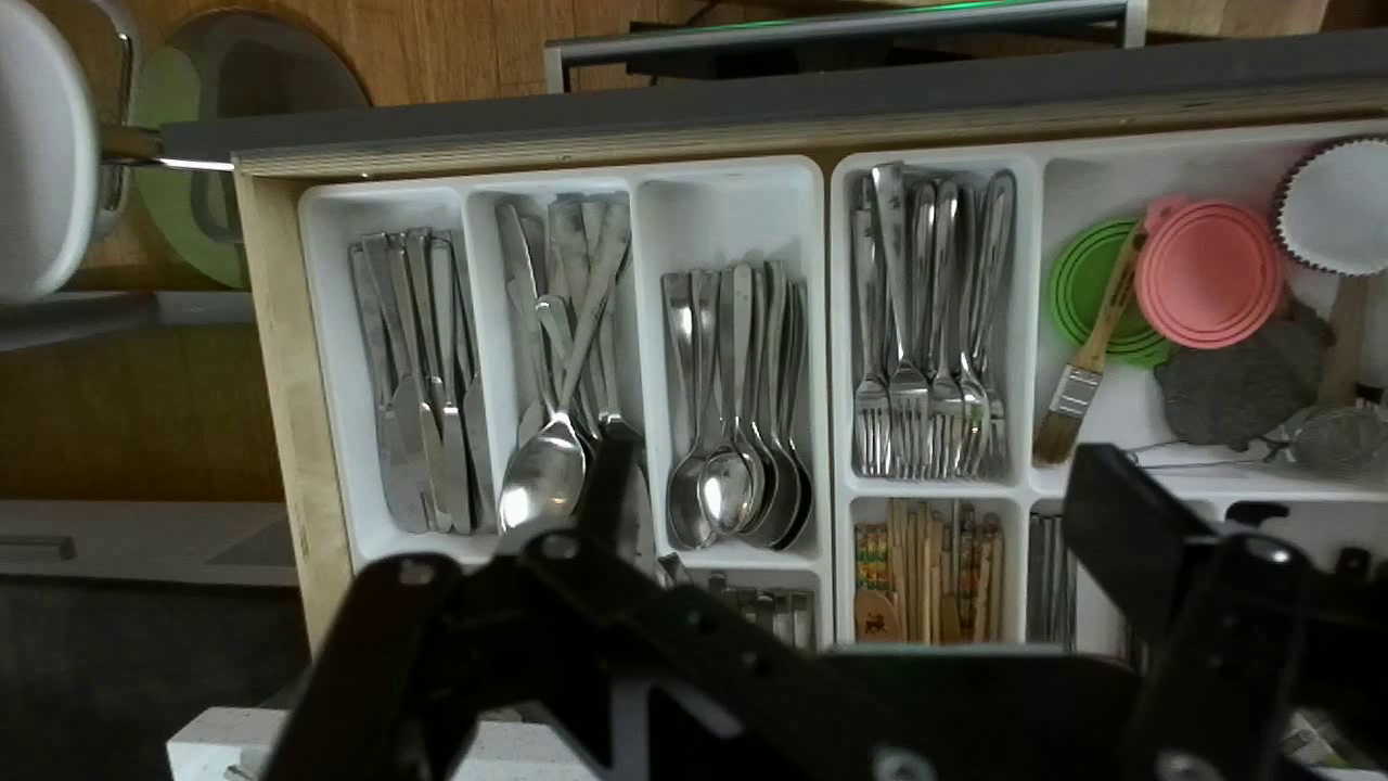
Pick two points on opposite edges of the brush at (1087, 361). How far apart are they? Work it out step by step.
Physical size ≈ 16.4 cm
Edge pixels: (1046, 463), (1143, 226)
Size in the image = √((1143 − 1046)² + (463 − 226)²) = 256 px
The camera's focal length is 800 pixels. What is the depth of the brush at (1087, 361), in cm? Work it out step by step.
Distance from the camera = focal length × physical size ÷ size in the image = 800 × 16.4 ÷ 256 = 51.2 cm
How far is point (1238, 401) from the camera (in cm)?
51.7
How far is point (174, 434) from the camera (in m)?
1.530
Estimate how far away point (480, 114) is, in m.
0.461
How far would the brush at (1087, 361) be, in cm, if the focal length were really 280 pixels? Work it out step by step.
Distance from the camera = focal length × physical size ÷ size in the image = 280 × 16.4 ÷ 256 = 17.9 cm
